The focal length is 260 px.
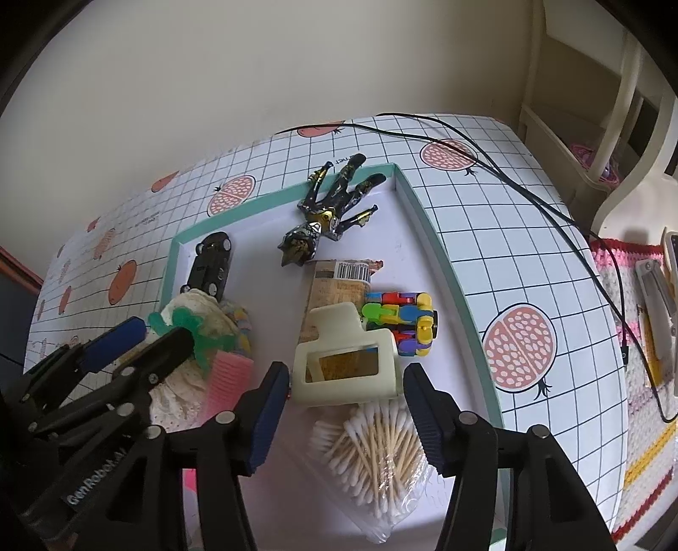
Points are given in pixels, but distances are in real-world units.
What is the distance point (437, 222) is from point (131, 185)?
25.04 inches

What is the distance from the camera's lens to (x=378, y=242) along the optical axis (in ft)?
0.671

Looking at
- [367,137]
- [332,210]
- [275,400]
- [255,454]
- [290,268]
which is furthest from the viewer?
[367,137]

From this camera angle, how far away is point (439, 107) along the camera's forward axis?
12.91 inches

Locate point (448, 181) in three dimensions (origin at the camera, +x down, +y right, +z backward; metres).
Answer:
(-0.116, 0.103, -0.225)

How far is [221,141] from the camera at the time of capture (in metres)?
0.381

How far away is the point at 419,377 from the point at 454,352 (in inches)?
2.82

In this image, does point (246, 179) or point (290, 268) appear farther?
point (246, 179)

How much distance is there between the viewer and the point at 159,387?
0.462ft

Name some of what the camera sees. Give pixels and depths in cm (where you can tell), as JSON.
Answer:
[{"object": "black cable", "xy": [518, 187]}, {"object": "multicoloured block toy", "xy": [401, 322], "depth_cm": 13.9}, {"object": "brown snack packet", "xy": [335, 293], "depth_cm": 16.4}]

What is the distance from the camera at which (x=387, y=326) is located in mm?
142

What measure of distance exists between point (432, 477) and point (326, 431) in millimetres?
75

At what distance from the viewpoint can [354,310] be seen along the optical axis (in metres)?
0.124

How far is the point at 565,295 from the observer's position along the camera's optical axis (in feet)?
0.518

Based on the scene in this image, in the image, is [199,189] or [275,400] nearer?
[275,400]

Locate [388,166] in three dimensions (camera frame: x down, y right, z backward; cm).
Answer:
(-11.4, 3.9, -20.3)

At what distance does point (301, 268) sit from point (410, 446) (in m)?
0.151

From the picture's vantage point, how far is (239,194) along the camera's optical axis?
10.71 inches
